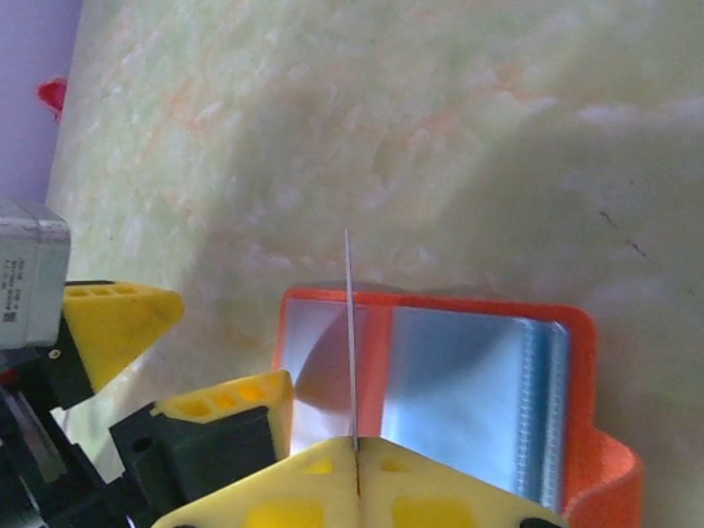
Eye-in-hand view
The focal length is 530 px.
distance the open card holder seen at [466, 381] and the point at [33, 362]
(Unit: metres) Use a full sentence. The open card holder seen at [466, 381] and the point at [33, 362] are 0.161 m apart.
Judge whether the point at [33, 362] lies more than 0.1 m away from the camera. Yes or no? Yes
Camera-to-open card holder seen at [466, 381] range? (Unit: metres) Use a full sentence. The depth of the open card holder seen at [466, 381] is 0.173 m.
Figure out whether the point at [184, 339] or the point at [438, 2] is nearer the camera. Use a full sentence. For the point at [438, 2] versus the point at [184, 339], closer to the camera is the point at [438, 2].
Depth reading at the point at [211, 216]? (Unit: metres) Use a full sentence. The distance between the camera and the point at [211, 216] comes out to 0.301 m.
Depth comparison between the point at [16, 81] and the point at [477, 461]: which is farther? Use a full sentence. Of the two, the point at [16, 81] and the point at [477, 461], the farther is the point at [16, 81].
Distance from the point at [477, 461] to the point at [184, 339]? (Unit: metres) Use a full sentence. As the crow flies, the point at [184, 339] to the point at [477, 461] is 0.197 m.
